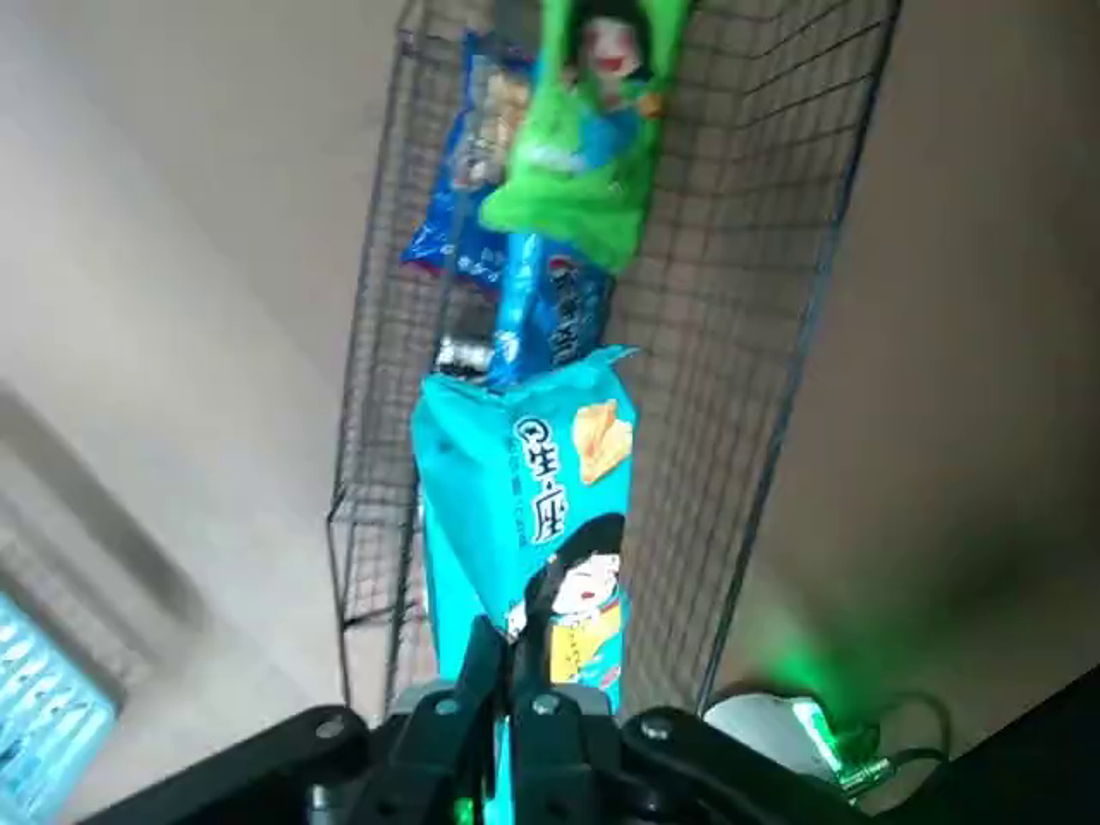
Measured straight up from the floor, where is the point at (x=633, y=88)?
Relative to the floor, the height of the point at (x=633, y=88) is 38.6 centimeters.
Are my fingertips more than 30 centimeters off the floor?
Yes.
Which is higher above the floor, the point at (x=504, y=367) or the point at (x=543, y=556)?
The one that's higher is the point at (x=543, y=556).
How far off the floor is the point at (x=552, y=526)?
The point at (x=552, y=526) is 47.3 centimeters above the floor.
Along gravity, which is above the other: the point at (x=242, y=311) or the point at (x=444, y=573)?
The one that's higher is the point at (x=444, y=573).
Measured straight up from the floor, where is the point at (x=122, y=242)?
Measured up from the floor, the point at (x=122, y=242) is at 0.0 centimeters.
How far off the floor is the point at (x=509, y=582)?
Relative to the floor, the height of the point at (x=509, y=582) is 48.2 centimeters.
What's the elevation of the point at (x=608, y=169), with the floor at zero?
The point at (x=608, y=169) is 38.8 centimeters above the floor.
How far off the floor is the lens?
The lens's height over the floor is 61.4 centimeters.
